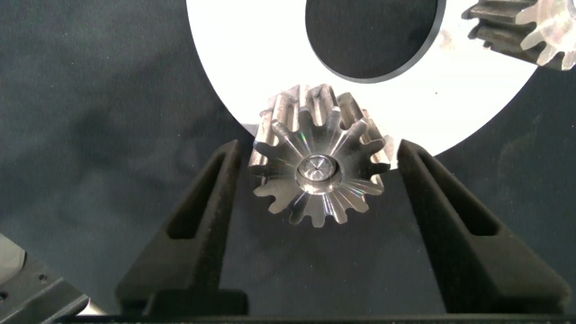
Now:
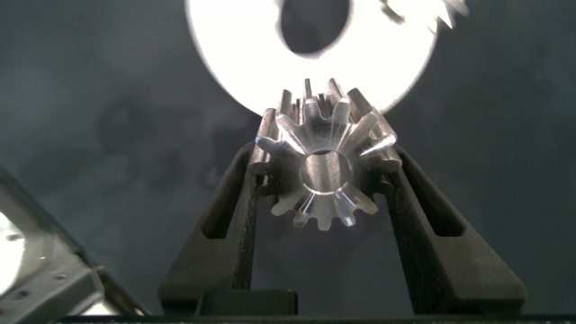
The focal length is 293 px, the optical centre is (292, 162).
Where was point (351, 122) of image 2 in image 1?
on the gripper
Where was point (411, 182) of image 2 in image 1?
on the gripper
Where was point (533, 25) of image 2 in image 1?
out of view
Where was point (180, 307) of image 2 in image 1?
on the gripper
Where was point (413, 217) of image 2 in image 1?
on the gripper
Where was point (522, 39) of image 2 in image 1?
out of view
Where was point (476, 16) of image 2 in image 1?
out of view
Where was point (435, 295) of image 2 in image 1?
on the gripper
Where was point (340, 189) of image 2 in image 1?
moved
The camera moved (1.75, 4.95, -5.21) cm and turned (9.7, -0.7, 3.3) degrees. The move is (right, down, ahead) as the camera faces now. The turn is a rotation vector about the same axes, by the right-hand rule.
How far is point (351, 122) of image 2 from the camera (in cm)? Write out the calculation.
Same point in image 1: it moves with the camera, so can't triangulate
Depth ≈ 9.5 cm
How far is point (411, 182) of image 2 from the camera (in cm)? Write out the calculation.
Same point in image 1: it moves with the camera, so can't triangulate
Depth ≈ 10.1 cm
